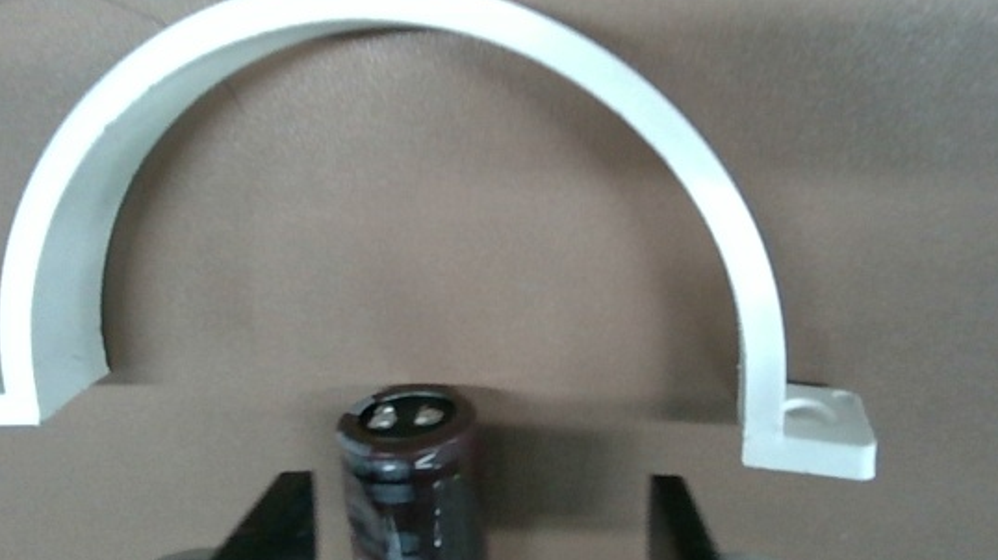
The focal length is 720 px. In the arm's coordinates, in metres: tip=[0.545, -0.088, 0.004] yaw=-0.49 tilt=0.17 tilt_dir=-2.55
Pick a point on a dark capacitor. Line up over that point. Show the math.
Dark capacitor: pixel (412, 534)
Going straight down, the gripper lands at: (480, 526)
Offset right in the image ≈ -0.012 m
Offset up in the image ≈ 0.007 m
Image right, in the arm's axes = (cos(yaw), sin(yaw)) = (cos(-0.49), sin(-0.49)) = (0.882, -0.471)
Image up, in the arm's axes = (-sin(yaw), cos(yaw)) = (0.471, 0.882)
Move = offset right × image right + offset up × image up = -0.012 × (0.882, -0.471) + 0.007 × (0.471, 0.882) = (-0.007, 0.012) m
Target = tip + move = (0.545, -0.088) + (-0.007, 0.012) = (0.538, -0.076) m
Length of the move = √((-0.007)² + 0.012²) = 0.014 m
Lined up already (within 0.02 m)? 0.014 < 0.02, so yes
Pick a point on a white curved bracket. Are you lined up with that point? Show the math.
White curved bracket: pixel (390, 15)
Going straight down, the gripper lands at: (480, 526)
Offset right in the image ≈ -0.010 m
Offset up in the image ≈ 0.110 m
Image right, in the arm's axes = (cos(yaw), sin(yaw)) = (cos(-0.49), sin(-0.49)) = (0.882, -0.471)
Image up, in the arm's axes = (-sin(yaw), cos(yaw)) = (0.471, 0.882)
Move = offset right × image right + offset up × image up = -0.010 × (0.882, -0.471) + 0.110 × (0.471, 0.882) = (0.043, 0.102) m
Target = tip + move = (0.545, -0.088) + (0.043, 0.102) = (0.588, 0.014) m
Length of the move = √(0.043² + 0.102²) = 0.111 m
Lined up (within 0.02 m)? 0.111 ≥ 0.02, so no
